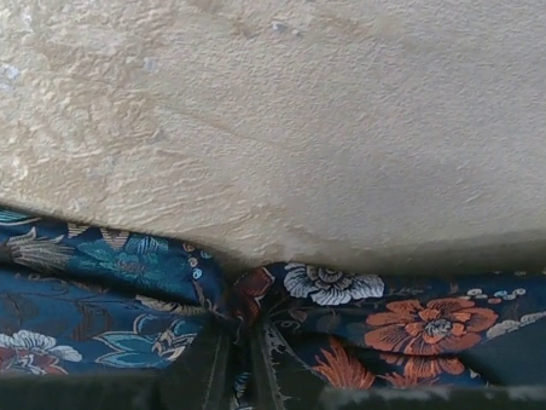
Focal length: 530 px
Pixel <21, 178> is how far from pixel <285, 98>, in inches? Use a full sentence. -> A straight line from pixel <285, 98> to pixel <21, 178> would be 2.5 in long.
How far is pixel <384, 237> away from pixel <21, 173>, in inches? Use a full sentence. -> Measured in 3D, the distance from pixel <384, 237> to pixel <21, 173> is 3.4 in.
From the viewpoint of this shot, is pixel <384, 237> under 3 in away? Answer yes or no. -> no
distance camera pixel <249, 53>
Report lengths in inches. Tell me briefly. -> The camera depth at pixel <249, 53> is 3.8 in.
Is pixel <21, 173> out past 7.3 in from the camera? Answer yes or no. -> no
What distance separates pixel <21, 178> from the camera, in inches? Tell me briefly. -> The range from the camera to pixel <21, 178> is 4.6 in.
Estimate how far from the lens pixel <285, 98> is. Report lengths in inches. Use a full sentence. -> The distance between the camera and pixel <285, 98> comes out to 4.0 in.
